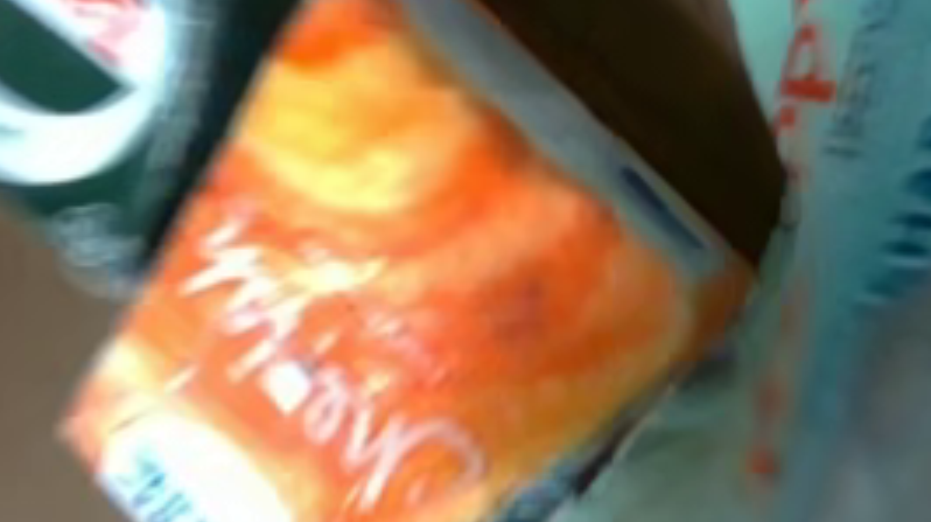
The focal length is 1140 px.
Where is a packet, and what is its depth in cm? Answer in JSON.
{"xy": [446, 285], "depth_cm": 11.3}
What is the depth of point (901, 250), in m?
0.083
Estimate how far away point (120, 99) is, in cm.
13.3
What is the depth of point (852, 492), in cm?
9.0
